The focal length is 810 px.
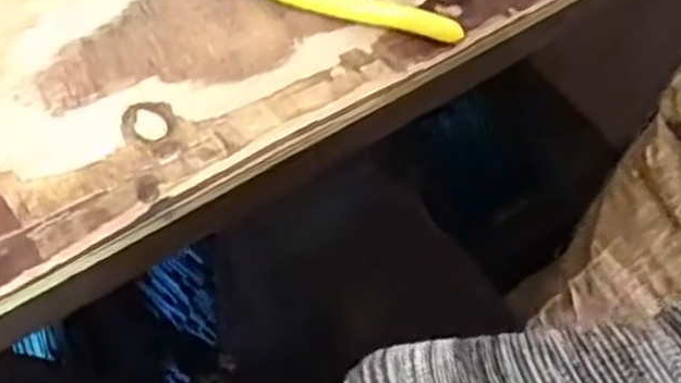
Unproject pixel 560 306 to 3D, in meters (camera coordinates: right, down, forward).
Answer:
(0.175, 0.092, 0.664)

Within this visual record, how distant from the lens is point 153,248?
1.200ft

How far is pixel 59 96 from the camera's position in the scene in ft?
1.23

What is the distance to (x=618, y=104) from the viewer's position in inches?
40.85

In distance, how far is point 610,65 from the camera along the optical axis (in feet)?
3.36

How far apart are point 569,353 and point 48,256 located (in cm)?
22.1

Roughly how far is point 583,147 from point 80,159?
34.10 inches

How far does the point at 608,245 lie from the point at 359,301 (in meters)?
0.24

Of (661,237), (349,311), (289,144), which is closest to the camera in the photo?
(289,144)

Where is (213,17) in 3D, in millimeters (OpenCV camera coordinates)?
(-65, -88, 408)

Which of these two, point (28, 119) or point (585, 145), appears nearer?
point (28, 119)

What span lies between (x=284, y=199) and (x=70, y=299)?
4.43 inches

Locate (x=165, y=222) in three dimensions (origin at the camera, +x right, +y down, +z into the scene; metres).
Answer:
(-0.078, 0.014, 0.358)

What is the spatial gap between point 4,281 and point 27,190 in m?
0.04

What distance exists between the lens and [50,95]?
37.6 centimetres

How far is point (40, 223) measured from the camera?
34.2 cm

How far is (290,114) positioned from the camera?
1.247ft

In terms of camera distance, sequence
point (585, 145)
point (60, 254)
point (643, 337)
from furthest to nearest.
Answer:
point (585, 145) → point (60, 254) → point (643, 337)

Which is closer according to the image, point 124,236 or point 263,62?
point 124,236

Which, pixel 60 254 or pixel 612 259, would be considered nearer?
pixel 60 254

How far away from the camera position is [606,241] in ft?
1.96

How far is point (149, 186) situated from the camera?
14.08 inches

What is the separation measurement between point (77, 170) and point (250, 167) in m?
0.08
